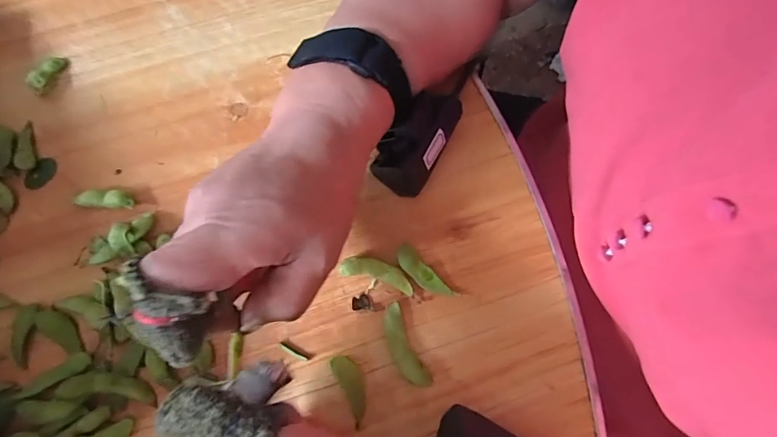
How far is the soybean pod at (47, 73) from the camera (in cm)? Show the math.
Opposite edges: (31, 89), (66, 57)
Actual span ≈ 3.4 cm
Span in pixels = √((66 − 31)² + (89 − 57)²) = 47 px
Focal length ≈ 440 px
Distance from the camera = focal length × actual span / span in pixels = 440 × 3.4 / 47 = 31.8 cm
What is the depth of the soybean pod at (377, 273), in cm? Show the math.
Opposite edges: (339, 264), (413, 288)
Actual span ≈ 4.9 cm
Span in pixels = √((413 − 339)² + (288 − 264)²) = 78 px
Distance from the camera = focal length × actual span / span in pixels = 440 × 4.9 / 78 = 27.6 cm
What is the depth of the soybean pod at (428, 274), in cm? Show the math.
Opposite edges: (402, 244), (450, 295)
Actual span ≈ 4.4 cm
Span in pixels = √((450 − 402)² + (295 − 244)²) = 70 px
Distance from the camera = focal length × actual span / span in pixels = 440 × 4.4 / 70 = 27.7 cm
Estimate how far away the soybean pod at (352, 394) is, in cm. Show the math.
Opposite edges: (331, 358), (360, 427)
Actual span ≈ 4.4 cm
Span in pixels = √((360 − 331)² + (427 − 358)²) = 75 px
Distance from the camera = focal length × actual span / span in pixels = 440 × 4.4 / 75 = 25.8 cm
